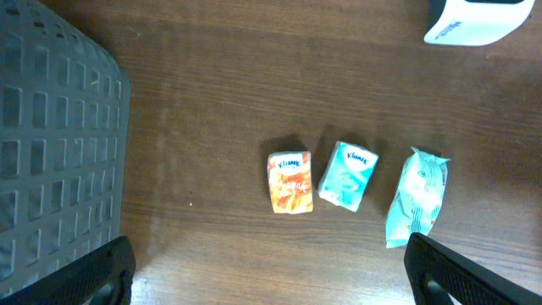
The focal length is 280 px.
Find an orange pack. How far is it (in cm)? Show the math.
Position in the image: (289, 164)
Endpoints: (288, 151), (291, 212)
Size in the image = sqrt((291 - 288)^2 + (212 - 151)^2) = 61 px
Physical size: about 7.8 cm
Distance from the camera = focal length * physical size / size in the image = 280 * 7.8 / 61 = 35.8 cm
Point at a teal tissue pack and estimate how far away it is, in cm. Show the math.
Position in the image: (352, 162)
Endpoints: (335, 204), (358, 146)
Size in the image = sqrt((358 - 335)^2 + (204 - 146)^2) = 62 px
Physical size: about 7.8 cm
Distance from the camera = focal length * physical size / size in the image = 280 * 7.8 / 62 = 35.2 cm
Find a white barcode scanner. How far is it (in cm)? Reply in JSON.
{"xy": [469, 22], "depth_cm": 30.1}
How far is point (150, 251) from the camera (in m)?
0.387
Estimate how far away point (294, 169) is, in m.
0.344
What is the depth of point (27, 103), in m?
0.199
